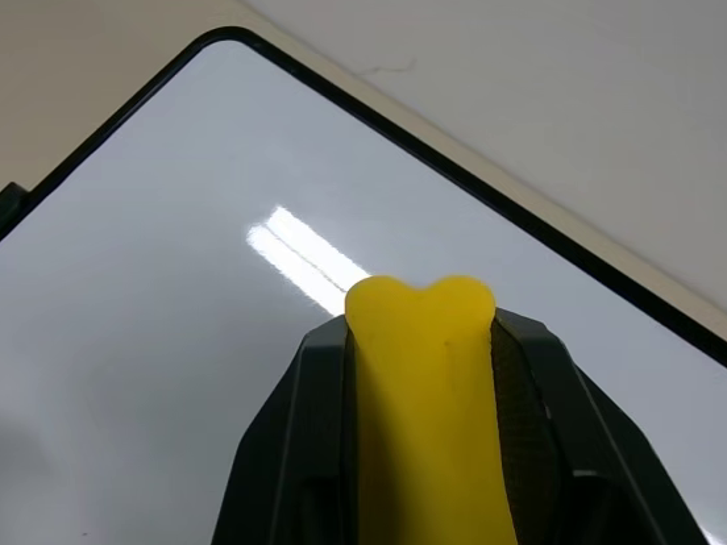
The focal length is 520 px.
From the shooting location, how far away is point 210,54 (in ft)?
0.557

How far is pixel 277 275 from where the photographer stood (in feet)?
0.459

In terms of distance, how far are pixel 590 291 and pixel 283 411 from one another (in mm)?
86

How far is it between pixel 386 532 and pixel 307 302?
0.065 meters

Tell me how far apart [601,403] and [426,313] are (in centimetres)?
3.4

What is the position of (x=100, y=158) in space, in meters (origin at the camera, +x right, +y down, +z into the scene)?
(-0.082, -0.035, 0.162)

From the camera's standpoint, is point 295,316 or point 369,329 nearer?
point 369,329

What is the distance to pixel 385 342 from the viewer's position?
93 mm

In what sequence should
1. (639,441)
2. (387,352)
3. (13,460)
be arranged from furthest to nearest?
(13,460) > (387,352) > (639,441)

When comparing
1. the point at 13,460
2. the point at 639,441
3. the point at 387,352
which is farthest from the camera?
the point at 13,460

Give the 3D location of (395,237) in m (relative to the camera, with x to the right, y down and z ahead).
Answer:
(0.009, -0.009, 0.137)

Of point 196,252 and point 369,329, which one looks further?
point 196,252

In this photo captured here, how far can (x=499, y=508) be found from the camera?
8.4 cm

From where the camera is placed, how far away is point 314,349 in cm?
8.3

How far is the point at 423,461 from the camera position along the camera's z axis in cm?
8.7

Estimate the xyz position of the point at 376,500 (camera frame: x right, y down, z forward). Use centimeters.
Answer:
(0.2, 3.8, 8.6)

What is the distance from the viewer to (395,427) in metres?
0.089

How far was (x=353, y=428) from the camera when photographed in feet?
0.245

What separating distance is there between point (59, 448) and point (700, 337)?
0.530 ft

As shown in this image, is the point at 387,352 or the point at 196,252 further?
the point at 196,252

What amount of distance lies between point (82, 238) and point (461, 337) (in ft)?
0.389

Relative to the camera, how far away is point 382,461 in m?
0.088

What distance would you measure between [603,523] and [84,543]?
11.7 centimetres
